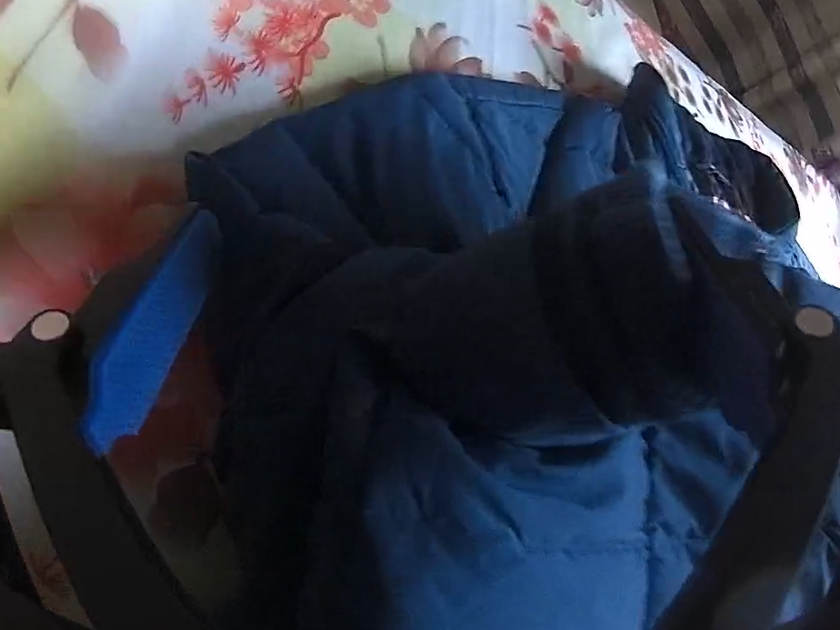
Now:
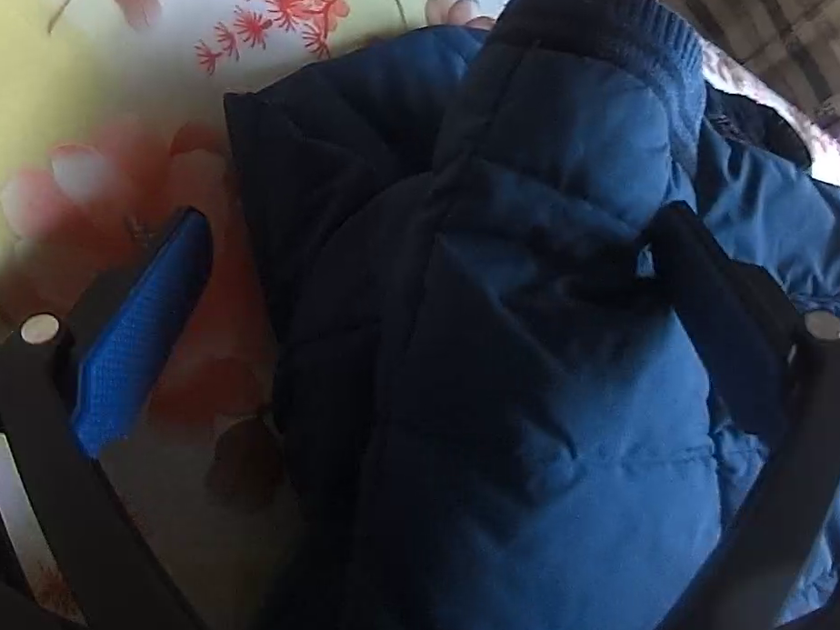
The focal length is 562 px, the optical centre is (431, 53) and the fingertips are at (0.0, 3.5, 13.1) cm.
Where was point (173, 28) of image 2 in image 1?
[140, 76]
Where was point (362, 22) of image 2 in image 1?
[340, 65]
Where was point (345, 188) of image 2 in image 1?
[302, 252]
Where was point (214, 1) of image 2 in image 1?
[185, 44]
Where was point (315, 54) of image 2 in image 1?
[287, 101]
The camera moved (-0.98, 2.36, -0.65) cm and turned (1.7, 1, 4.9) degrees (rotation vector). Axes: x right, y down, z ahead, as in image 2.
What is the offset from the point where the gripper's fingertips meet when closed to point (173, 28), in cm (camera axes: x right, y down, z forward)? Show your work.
Match in image 1: (140, 76)
Lens distortion: too large to triangulate
Estimated depth ≈ 12.7 cm
Right of the camera ≈ -6.3 cm
Down from the camera ≈ -0.6 cm
Offset = (right, down, depth) - fingertips = (-6.3, -0.6, 12.7) - (0.0, 3.5, 13.1) = (-6.3, -4.1, -0.4) cm
Between the fingers? no
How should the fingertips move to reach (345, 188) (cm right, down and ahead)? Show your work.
Match in image 1: (302, 252)
Lens distortion: too large to triangulate
Estimated depth ≈ 12.1 cm
Right of the camera = (x - centre x) × depth / focal length = (345 - 431) × 12.1 / 562 = -1.9 cm
Down from the camera = (y - centre y) × depth / focal length = (188 - 53) × 12.1 / 562 = 2.9 cm
Offset = (right, down, depth) - fingertips = (-1.9, 2.9, 12.1) - (0.0, 3.5, 13.1) = (-1.9, -0.6, -1.0) cm
Between the fingers? yes
